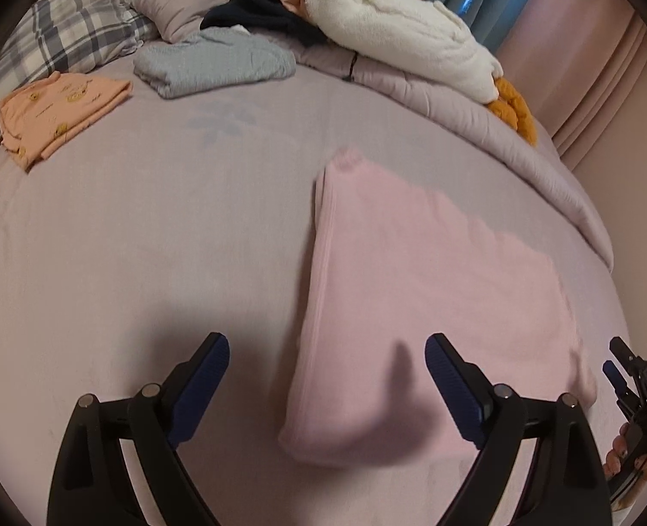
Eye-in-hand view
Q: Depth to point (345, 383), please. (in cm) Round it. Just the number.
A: 14
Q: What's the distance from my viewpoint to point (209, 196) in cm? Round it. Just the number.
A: 18
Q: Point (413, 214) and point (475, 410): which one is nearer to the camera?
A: point (475, 410)
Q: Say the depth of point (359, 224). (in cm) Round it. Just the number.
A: 21
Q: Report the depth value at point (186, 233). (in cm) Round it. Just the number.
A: 16
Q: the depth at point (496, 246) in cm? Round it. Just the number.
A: 27
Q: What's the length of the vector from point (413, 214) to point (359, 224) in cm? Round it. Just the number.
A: 7
